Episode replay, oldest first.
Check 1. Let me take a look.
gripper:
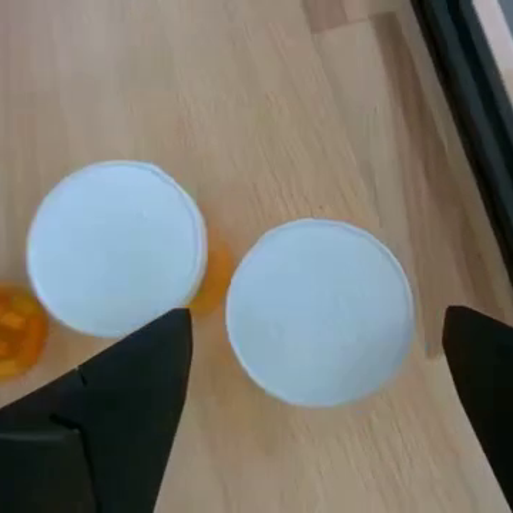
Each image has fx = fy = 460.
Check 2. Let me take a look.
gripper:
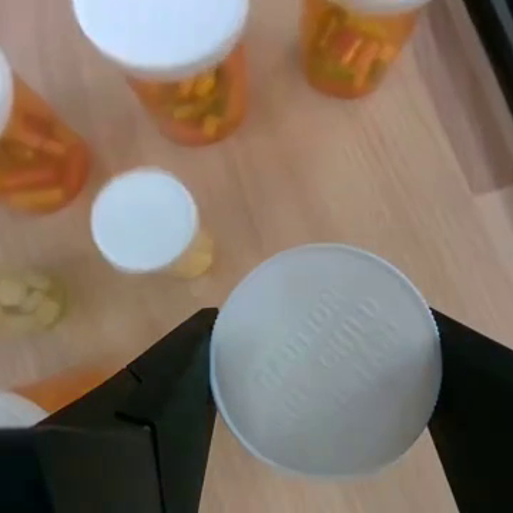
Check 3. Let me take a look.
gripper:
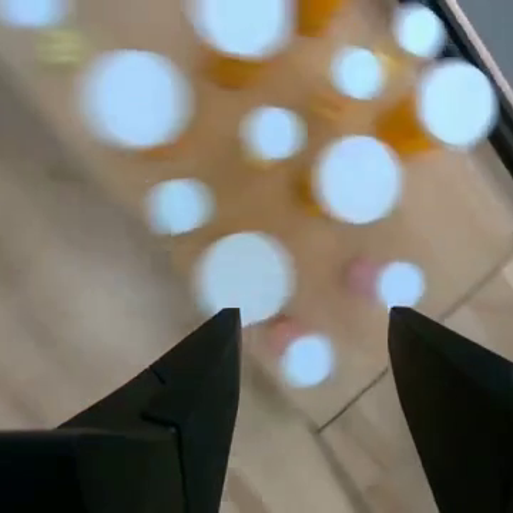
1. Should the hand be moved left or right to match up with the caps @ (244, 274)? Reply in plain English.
Left.
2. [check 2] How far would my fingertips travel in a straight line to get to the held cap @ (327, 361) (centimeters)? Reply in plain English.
Looks like 2 centimeters.
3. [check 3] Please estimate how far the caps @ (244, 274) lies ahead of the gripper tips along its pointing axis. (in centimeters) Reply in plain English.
About 10 centimeters, forward only.
